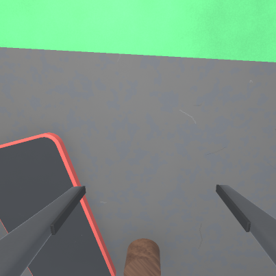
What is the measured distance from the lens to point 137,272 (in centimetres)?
13.3

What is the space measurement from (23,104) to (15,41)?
0.135 feet

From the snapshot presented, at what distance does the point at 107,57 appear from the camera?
12.0 centimetres

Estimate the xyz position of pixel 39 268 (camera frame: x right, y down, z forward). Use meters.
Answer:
(-0.087, 0.117, 0.155)

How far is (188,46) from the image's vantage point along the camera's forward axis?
0.114m

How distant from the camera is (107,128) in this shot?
0.131 m

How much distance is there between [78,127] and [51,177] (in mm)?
43

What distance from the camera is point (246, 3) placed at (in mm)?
106

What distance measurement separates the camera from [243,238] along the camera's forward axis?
0.142m

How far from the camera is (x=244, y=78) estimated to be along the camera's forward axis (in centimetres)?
11.4

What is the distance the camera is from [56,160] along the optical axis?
131 mm

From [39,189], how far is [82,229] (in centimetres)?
4.7

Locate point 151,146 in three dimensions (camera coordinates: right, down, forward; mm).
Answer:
(11, 7, 131)
